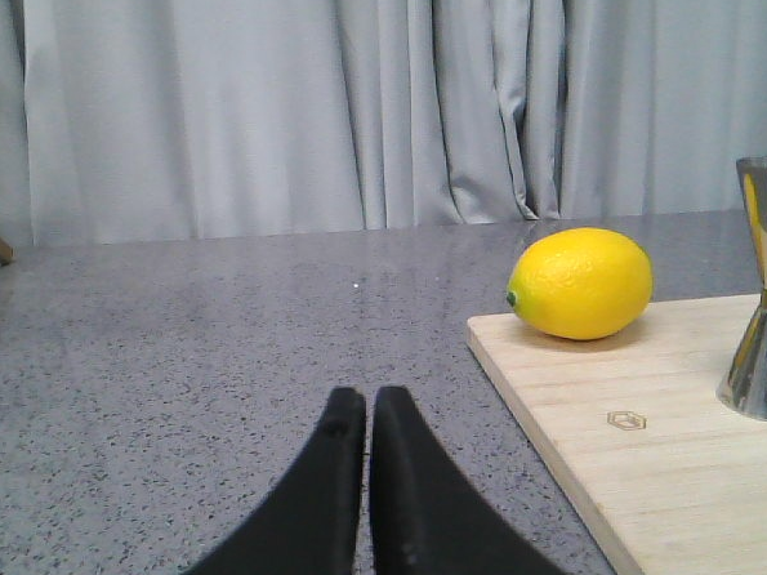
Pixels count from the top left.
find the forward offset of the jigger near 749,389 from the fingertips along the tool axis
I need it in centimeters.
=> 15.4 centimeters.
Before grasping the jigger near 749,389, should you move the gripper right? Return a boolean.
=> True
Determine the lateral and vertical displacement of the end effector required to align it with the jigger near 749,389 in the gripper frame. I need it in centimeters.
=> 17.7 centimeters to the right, 9.1 centimeters down.
